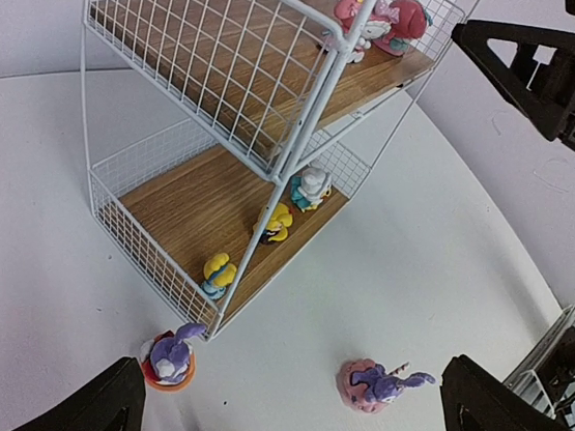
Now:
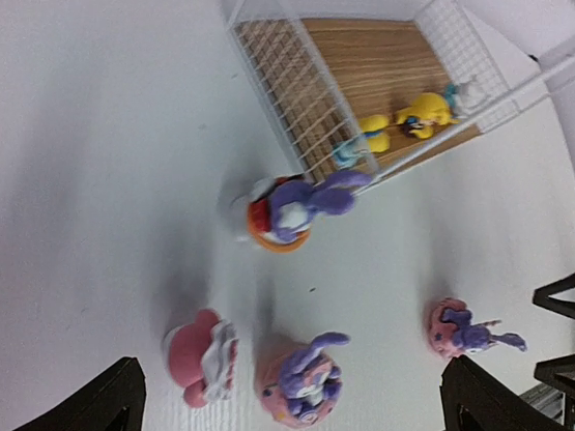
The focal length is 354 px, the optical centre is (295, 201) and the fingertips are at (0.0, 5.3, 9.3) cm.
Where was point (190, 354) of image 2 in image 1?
out of view
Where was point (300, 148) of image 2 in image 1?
[174, 299]
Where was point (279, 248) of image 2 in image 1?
[174, 387]
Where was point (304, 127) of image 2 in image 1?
[168, 285]
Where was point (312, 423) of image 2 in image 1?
out of view
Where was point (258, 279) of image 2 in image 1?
[180, 408]
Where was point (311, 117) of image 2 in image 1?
[168, 277]
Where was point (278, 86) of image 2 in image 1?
[141, 257]
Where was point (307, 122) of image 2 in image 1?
[168, 281]
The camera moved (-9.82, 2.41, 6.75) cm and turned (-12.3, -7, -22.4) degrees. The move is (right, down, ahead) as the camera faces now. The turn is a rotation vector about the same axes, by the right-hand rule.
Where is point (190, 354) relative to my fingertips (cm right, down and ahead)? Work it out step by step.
In image 1: out of view, so can't triangulate
Depth by eye ≈ 17.4 cm
Right of the camera ≈ -5.6 cm
Down from the camera ≈ 8.3 cm
Offset = (right, down, depth) − fingertips = (-5.6, 8.3, 17.4) − (0.0, 5.3, 9.3) = (-5.6, 3.0, 8.1) cm
Between the fingers? no
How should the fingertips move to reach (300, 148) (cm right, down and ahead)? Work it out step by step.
In image 1: (174, 299)
Lens distortion: too large to triangulate
Depth by eye ≈ 29.3 cm
Right of the camera = (x − centre x) × depth / focal length = (300 − 295) × 29.3 / 354 = 0.4 cm
Down from the camera = (y − centre y) × depth / focal length = (148 − 201) × 29.3 / 354 = -4.4 cm
Offset = (right, down, depth) − fingertips = (0.4, -4.4, 29.3) − (0.0, 5.3, 9.3) = (0.4, -9.7, 20.0) cm
Between the fingers? no
